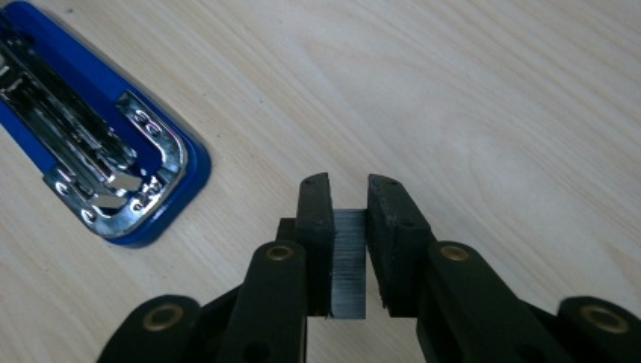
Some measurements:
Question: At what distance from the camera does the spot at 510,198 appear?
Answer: approx. 5.4 inches

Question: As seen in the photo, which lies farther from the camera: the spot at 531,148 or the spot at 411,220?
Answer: the spot at 531,148

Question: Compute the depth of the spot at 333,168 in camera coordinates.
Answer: approx. 5.7 inches

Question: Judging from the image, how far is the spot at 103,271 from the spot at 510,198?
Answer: approx. 7.2 inches

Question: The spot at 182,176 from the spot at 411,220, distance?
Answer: approx. 4.0 inches

